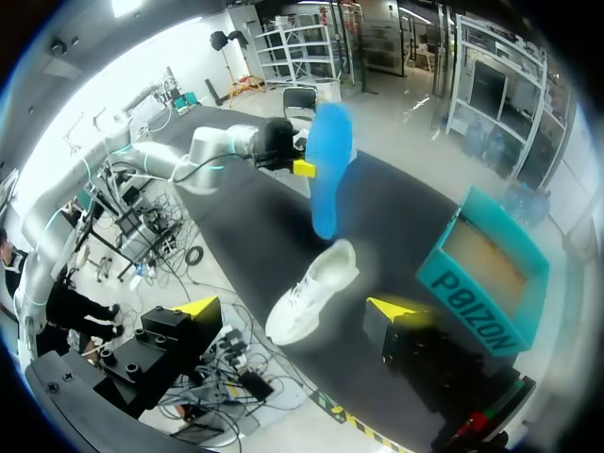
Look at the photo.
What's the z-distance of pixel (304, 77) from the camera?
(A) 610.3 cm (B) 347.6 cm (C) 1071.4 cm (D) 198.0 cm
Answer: B
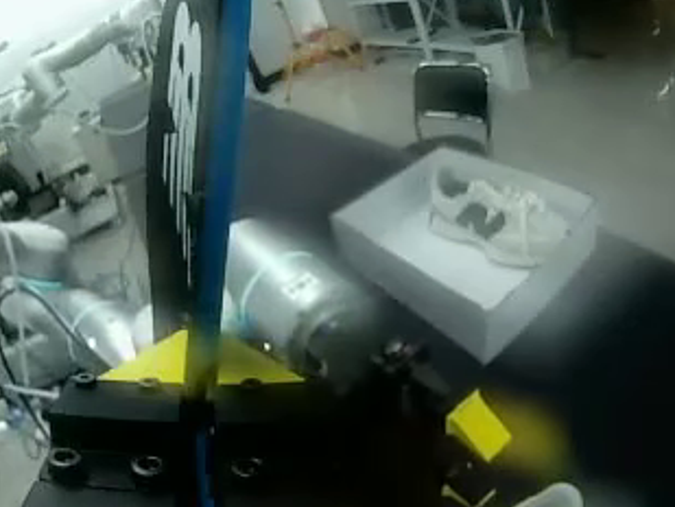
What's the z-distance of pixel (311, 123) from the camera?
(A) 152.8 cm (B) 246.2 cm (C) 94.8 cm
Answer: A
